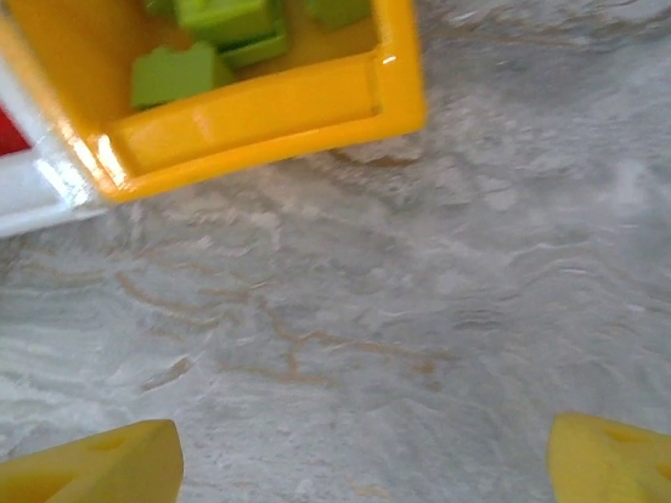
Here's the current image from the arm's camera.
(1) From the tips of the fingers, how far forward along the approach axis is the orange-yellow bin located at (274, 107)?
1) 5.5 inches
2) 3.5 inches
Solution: 2
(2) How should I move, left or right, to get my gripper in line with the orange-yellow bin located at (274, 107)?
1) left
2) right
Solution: 1
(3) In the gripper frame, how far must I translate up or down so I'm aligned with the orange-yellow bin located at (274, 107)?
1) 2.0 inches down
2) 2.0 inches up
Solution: 2
